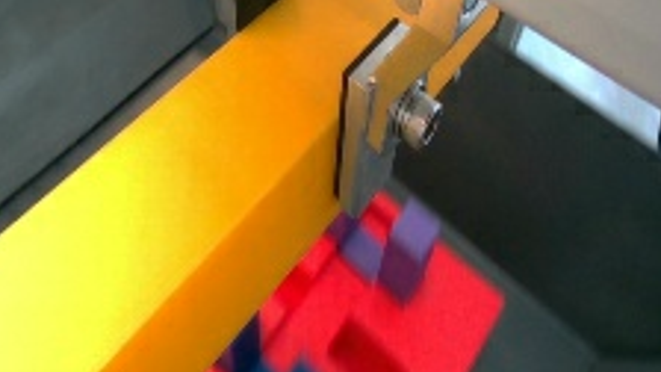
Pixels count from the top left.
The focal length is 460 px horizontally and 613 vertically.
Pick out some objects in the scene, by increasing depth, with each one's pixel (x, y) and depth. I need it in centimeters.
- purple block: [414, 234], 36.0 cm
- purple block: [340, 231], 41.4 cm
- purple block: [361, 252], 42.9 cm

